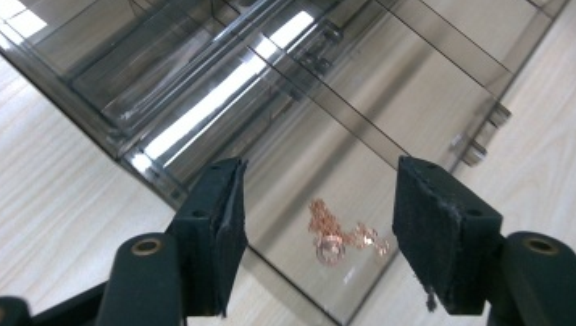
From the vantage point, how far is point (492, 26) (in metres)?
0.28

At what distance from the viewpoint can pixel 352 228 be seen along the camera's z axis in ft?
0.72

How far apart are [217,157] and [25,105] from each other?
13.1 cm

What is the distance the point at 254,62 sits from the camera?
0.25 meters

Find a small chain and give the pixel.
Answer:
(341, 231)

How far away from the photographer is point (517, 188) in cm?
23.7

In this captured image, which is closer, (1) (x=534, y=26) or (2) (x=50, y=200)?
(2) (x=50, y=200)

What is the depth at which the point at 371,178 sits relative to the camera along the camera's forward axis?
232 millimetres

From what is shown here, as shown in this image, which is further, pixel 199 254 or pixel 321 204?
pixel 321 204

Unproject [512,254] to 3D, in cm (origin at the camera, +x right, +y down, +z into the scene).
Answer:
(4.2, 1.7, 6.5)

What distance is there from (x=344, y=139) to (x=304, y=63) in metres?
0.07

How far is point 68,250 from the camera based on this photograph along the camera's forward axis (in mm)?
203

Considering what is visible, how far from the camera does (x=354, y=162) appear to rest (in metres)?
0.23

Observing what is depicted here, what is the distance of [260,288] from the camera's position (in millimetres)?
204

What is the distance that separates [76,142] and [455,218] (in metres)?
0.23

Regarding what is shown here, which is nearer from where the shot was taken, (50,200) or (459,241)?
(459,241)

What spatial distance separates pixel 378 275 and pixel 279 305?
0.203 ft

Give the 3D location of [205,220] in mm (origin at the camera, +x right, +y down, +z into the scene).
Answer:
(-17, 12, 72)
